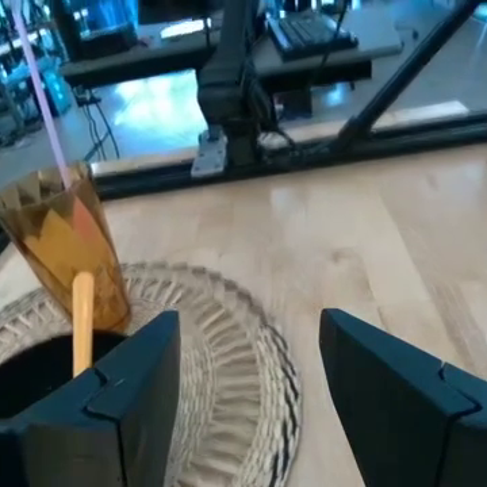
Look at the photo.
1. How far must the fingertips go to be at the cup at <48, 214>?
27.7 centimetres
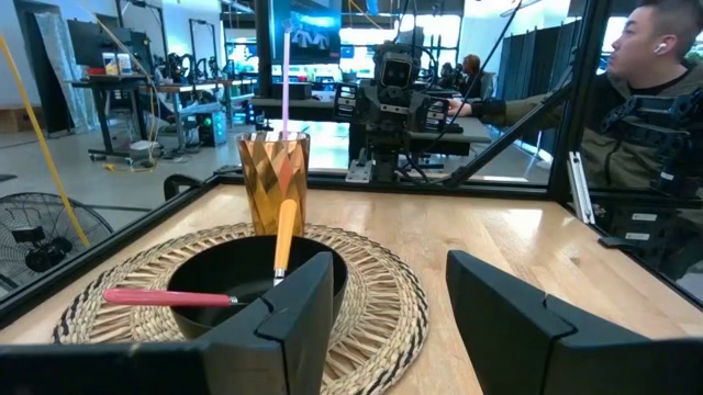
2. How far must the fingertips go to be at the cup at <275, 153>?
33.0 centimetres
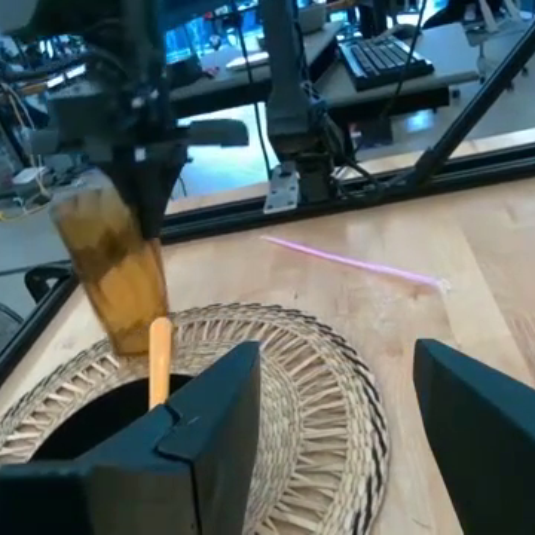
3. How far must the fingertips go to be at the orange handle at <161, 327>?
30.5 centimetres
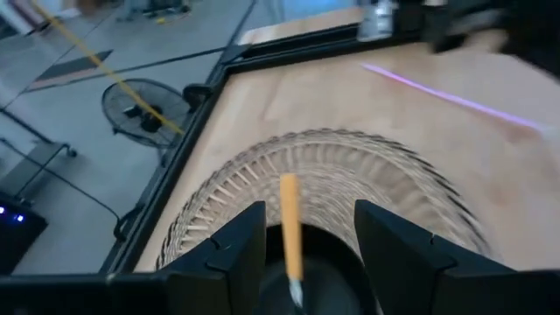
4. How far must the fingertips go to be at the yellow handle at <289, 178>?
16.4 centimetres
